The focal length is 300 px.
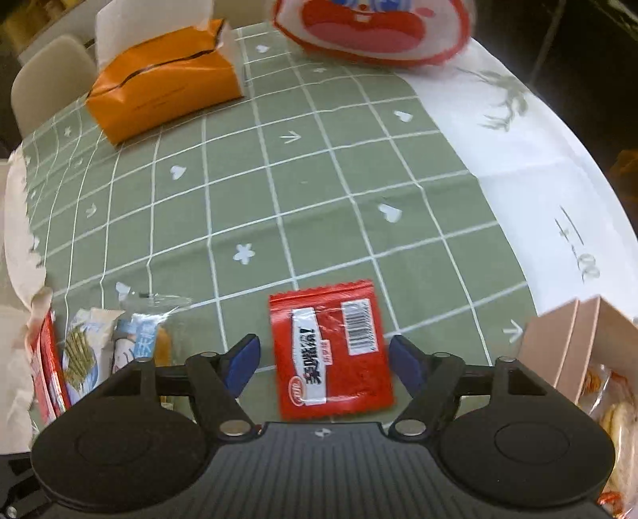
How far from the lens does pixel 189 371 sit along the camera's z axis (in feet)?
0.26

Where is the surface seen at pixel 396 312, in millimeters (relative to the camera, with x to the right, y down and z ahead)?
(43, 25, 171)

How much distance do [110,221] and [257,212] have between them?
0.464 feet

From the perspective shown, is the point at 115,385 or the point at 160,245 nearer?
the point at 115,385

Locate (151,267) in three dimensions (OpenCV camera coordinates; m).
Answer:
(-0.125, -0.002, 0.191)

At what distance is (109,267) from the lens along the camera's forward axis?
0.19 metres

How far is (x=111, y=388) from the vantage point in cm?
6.3

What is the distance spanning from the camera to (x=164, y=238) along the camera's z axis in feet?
0.66

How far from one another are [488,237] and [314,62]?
0.25 metres

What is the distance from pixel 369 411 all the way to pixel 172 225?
7.37 inches

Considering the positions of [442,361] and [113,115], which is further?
[113,115]

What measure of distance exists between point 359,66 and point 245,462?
13.28 inches

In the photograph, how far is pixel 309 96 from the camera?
0.24 meters

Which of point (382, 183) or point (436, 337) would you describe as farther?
point (382, 183)

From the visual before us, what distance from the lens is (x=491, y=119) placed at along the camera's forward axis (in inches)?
8.93

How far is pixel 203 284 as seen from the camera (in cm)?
18.4

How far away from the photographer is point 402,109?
0.23 metres

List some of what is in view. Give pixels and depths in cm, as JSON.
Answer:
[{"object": "flat red foil sachet", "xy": [331, 351], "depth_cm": 15.6}, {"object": "orange tissue pack", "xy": [163, 96], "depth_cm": 21.6}, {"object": "pale cardboard box", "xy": [558, 347], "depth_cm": 11.2}, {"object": "green checked tablecloth", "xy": [319, 192], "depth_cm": 20.4}]
